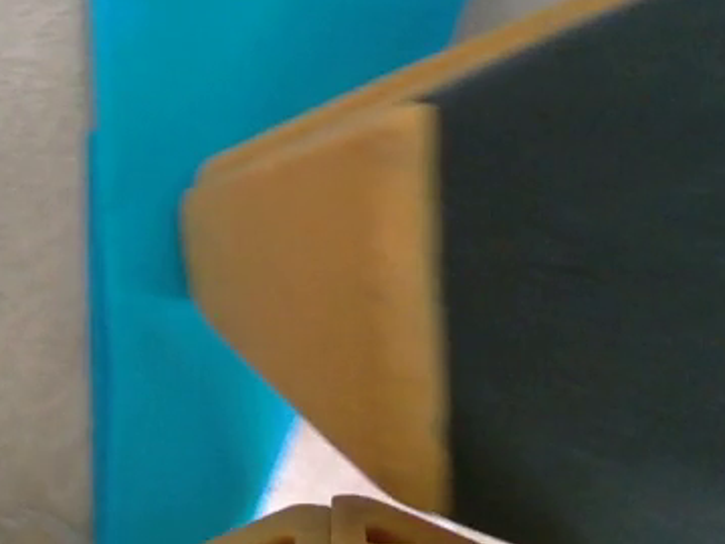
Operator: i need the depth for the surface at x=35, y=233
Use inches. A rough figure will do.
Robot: 3 in.
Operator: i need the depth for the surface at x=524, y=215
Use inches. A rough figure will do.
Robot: 2 in.
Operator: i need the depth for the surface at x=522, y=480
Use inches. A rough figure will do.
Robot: 3 in.
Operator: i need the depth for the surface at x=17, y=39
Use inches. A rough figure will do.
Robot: 3 in.
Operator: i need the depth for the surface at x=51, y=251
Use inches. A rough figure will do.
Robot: 3 in.
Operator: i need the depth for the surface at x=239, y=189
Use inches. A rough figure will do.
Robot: 3 in.
